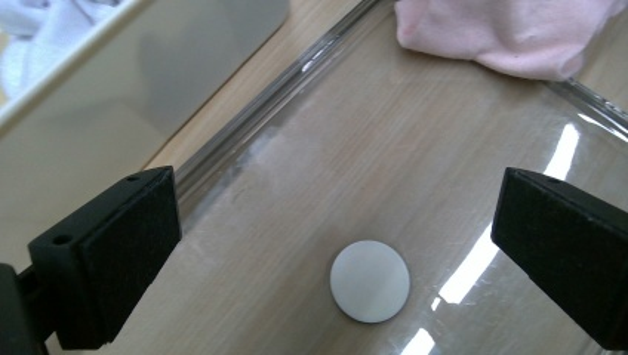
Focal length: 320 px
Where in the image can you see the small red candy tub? Small red candy tub not visible
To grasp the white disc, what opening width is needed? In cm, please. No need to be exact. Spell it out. Four centimetres
